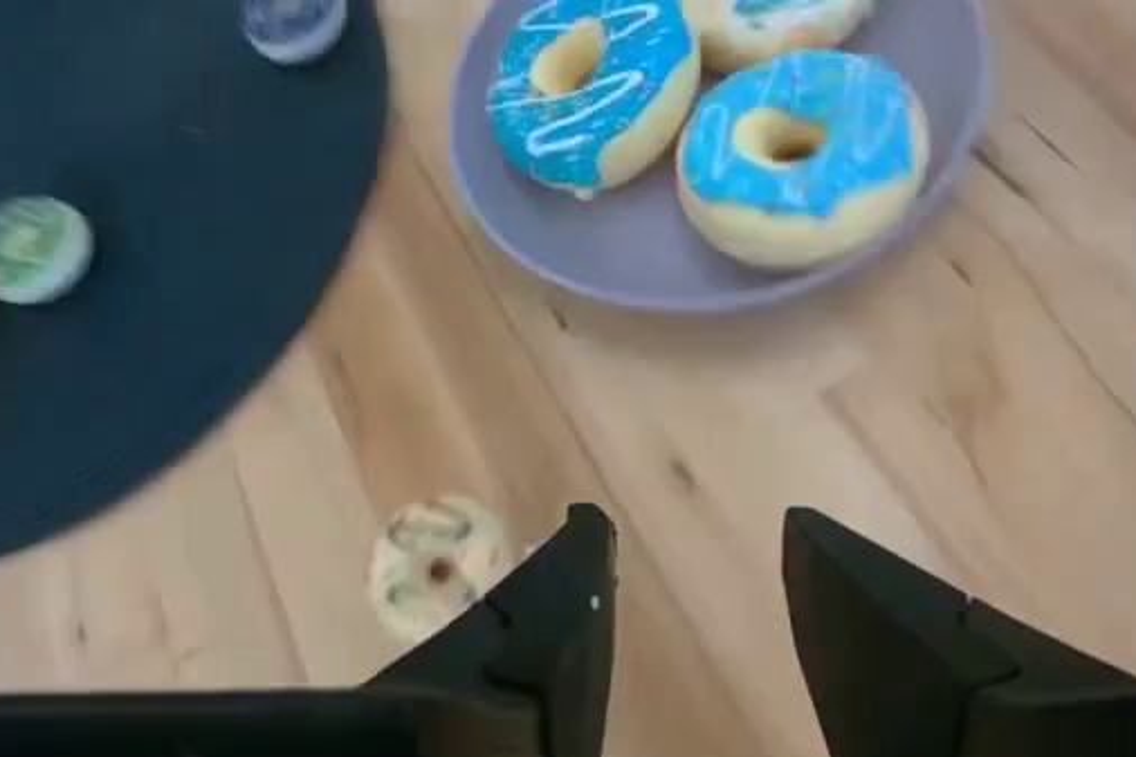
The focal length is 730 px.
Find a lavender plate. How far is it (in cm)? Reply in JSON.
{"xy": [616, 248], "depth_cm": 26.9}
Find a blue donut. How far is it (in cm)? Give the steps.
Position in the image: (840, 90)
Opposite edges: (685, 133), (923, 133)
Size in the image = 923 - 685 = 238 px
Actual size: about 7.5 cm
Depth = focal length * actual size / size in the image = 730 * 7.5 / 238 = 23.0 cm
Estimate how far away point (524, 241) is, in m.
0.261
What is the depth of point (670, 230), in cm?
26.8
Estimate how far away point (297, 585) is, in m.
0.256
